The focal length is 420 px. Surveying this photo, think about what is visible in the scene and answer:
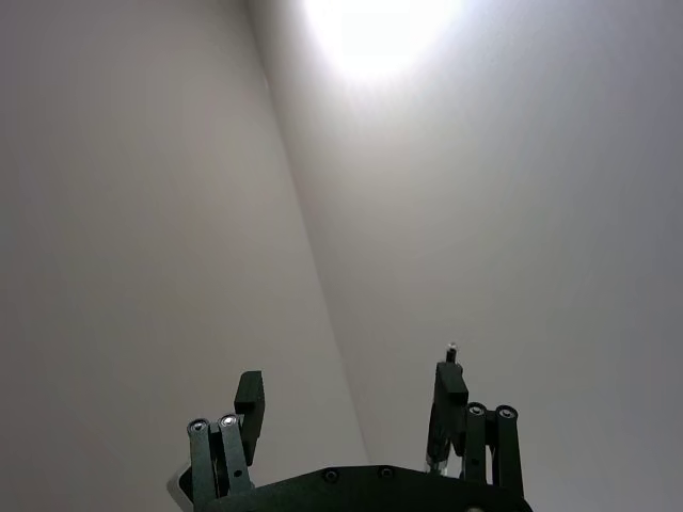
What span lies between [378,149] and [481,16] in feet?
0.913

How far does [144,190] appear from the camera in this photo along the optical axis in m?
0.752

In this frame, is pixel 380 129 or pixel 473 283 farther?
pixel 380 129

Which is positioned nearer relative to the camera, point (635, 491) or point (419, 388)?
point (635, 491)

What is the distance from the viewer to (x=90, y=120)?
0.720m

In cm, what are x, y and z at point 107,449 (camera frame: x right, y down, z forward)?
(-34.4, 28.7, 61.7)

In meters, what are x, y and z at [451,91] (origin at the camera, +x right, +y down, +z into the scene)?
(0.170, -0.250, 0.633)

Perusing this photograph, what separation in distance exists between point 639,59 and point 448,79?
0.257 m

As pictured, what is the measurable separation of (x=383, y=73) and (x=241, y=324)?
0.535m

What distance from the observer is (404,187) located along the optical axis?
0.746m

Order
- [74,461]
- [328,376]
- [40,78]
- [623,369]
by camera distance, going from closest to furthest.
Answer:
[623,369] → [74,461] → [40,78] → [328,376]

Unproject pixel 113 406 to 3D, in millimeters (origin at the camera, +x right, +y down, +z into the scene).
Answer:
(-345, 230, 636)

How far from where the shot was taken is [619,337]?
492mm

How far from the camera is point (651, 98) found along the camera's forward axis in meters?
0.431

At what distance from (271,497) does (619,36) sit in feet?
1.810

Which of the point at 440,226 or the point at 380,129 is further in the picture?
the point at 380,129

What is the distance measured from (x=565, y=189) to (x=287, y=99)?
710 millimetres

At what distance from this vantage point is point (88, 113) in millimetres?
720

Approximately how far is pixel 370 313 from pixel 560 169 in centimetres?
47.6

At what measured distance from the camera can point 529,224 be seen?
565 millimetres

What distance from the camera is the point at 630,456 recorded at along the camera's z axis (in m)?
0.501

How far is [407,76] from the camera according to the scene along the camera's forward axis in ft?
2.302

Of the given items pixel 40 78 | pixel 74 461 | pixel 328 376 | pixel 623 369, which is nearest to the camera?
pixel 623 369
